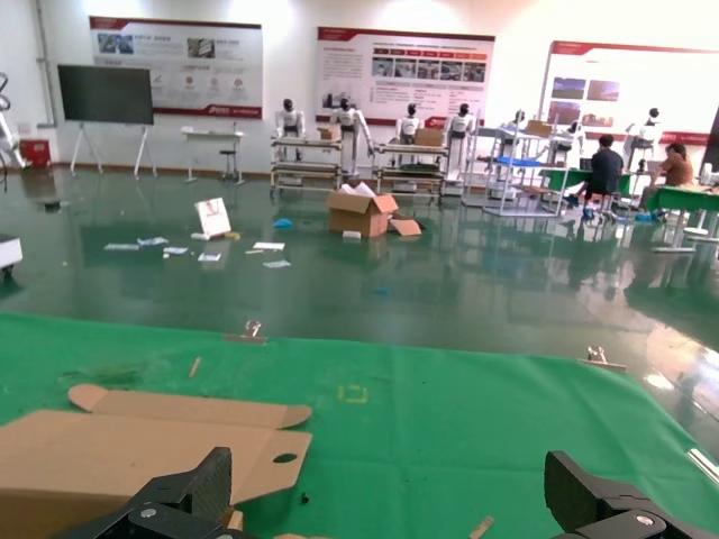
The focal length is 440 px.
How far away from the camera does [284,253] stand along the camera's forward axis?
396.0 cm

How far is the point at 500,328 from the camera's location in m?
2.915

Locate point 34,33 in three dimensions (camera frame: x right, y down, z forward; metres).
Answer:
(-4.207, -3.074, 5.594)

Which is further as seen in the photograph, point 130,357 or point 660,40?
point 660,40

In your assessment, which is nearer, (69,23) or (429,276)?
(429,276)

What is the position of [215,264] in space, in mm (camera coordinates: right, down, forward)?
(-1183, -63, 3546)

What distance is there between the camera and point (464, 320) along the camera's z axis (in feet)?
9.765

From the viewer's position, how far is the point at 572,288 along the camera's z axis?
377.2 centimetres

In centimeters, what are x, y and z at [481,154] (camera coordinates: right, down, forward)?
(174.9, -172.8, 643.6)

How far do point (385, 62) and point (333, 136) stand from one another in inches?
48.25

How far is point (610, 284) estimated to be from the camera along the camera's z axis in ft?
12.892

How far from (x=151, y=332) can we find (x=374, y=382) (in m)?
0.392

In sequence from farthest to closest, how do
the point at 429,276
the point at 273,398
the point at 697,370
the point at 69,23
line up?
the point at 69,23 > the point at 429,276 > the point at 697,370 > the point at 273,398

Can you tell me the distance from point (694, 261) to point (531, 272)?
81.15 inches

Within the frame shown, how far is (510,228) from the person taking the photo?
556.4 cm

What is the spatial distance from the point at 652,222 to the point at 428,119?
3.515 m

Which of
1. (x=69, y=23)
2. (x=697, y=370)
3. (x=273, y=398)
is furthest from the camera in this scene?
(x=69, y=23)

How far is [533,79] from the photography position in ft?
19.672

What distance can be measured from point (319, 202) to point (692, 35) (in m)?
5.300

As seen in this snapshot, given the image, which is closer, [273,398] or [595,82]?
[273,398]

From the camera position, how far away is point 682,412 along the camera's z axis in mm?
2139

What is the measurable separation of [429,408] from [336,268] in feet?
10.276

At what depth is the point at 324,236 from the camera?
4593 millimetres
